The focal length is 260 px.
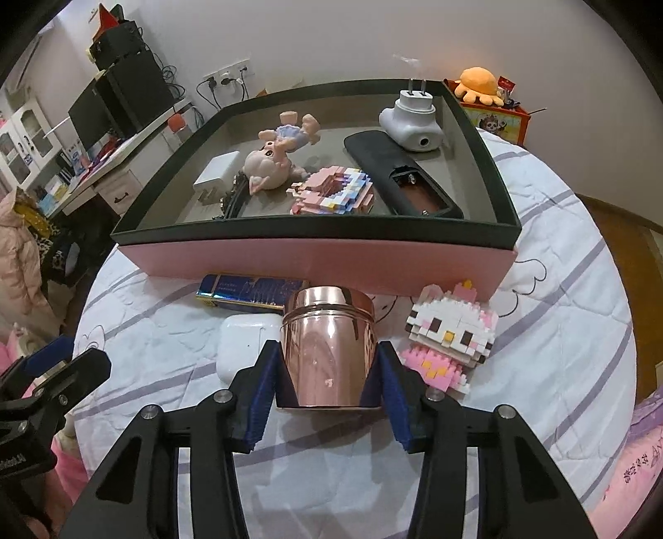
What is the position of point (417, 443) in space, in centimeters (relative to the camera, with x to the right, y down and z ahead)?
(2.6, 4.6, 6.1)

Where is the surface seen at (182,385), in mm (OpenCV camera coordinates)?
(-94, 66, 138)

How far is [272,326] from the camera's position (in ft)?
0.43

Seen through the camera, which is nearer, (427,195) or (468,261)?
(468,261)

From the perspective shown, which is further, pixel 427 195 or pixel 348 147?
pixel 348 147

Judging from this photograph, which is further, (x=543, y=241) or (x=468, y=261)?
(x=543, y=241)

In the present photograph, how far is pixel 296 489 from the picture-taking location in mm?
96

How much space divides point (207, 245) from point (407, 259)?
0.362ft

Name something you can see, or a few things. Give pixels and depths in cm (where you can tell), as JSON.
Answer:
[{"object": "bedspread", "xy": [560, 332]}, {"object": "box", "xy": [315, 259], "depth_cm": 13.0}, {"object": "copper tin", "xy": [327, 344], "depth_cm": 9.7}]

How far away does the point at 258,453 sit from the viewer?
110mm

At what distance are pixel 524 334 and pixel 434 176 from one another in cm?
14.3

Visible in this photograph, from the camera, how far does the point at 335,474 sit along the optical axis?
0.10 metres

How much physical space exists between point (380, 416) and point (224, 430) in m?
0.08

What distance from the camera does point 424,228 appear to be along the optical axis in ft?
0.32

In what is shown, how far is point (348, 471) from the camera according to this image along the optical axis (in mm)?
98

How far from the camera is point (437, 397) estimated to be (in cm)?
7.2

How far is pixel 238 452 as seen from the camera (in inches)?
2.46

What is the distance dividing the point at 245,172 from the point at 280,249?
11.4cm
